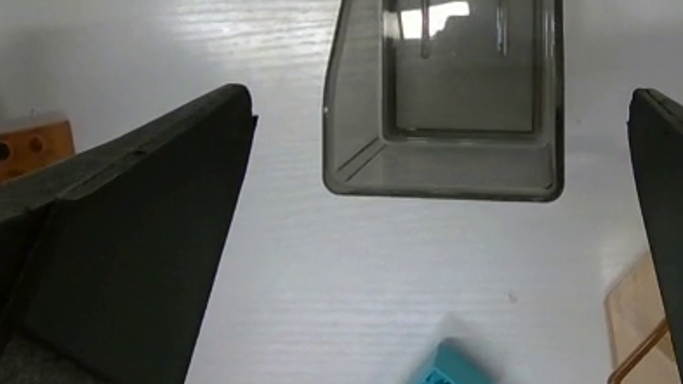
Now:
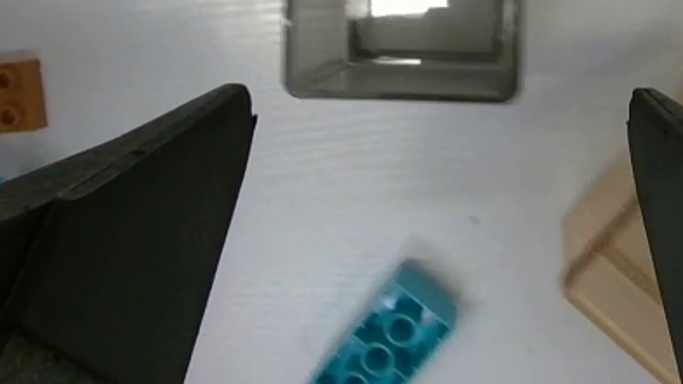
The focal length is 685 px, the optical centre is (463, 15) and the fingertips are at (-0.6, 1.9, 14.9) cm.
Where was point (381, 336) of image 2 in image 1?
out of view
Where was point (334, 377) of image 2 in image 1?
out of view
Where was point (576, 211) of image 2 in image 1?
[618, 288]
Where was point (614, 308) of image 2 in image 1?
out of view
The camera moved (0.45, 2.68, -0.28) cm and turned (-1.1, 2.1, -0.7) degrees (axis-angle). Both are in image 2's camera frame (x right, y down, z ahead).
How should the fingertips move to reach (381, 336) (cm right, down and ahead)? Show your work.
Same point in image 1: out of view, so can't triangulate
Estimated depth ≈ 27.8 cm
Right of the camera = (x - centre x) · depth / focal length = (381 - 463) · 27.8 / 685 = -3.3 cm
Down from the camera = (y - centre y) · depth / focal length = (336 - 15) · 27.8 / 685 = 13.0 cm
Offset = (right, down, depth) - fingertips = (-3.3, 13.0, 27.8) - (-0.6, 1.9, 14.9) = (-2.7, 11.1, 12.9) cm
Between the fingers? no
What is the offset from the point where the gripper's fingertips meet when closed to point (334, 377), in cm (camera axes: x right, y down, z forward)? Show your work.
Same point in image 1: out of view, so can't triangulate
Estimated depth ≈ 27.9 cm
Right of the camera ≈ -5.3 cm
Down from the camera ≈ 14.9 cm
Offset = (right, down, depth) - fingertips = (-5.3, 14.9, 27.9) - (-0.6, 1.9, 14.9) = (-4.7, 13.0, 13.0) cm
Between the fingers? no
